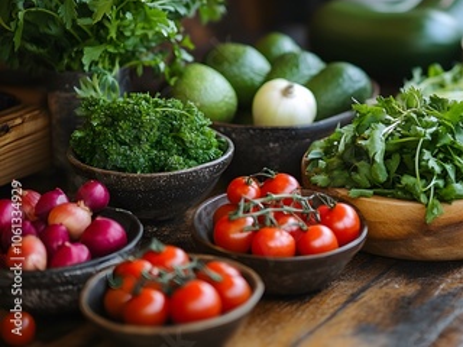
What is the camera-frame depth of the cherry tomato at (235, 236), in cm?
125.3
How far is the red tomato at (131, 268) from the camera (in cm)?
117.3
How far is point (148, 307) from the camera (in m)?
1.134
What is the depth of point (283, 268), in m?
1.259
